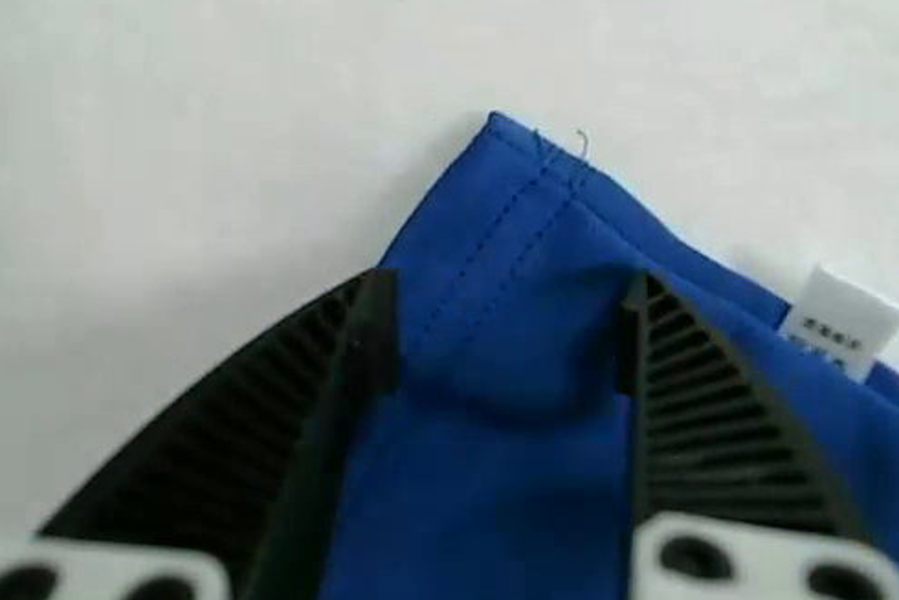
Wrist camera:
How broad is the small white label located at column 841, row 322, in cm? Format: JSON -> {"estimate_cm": 1.6}
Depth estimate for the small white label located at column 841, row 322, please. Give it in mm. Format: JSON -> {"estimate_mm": 138}
